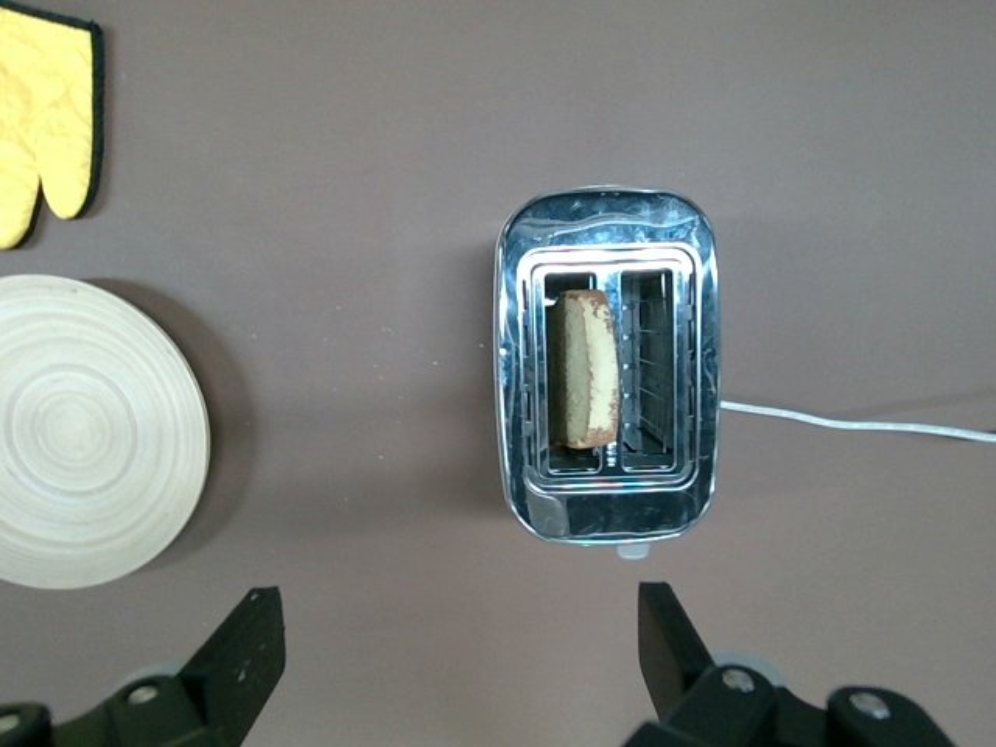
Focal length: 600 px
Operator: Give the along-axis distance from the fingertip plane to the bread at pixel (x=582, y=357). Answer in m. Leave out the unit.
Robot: 0.219
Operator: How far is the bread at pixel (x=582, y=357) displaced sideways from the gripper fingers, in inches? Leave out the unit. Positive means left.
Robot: -2.5
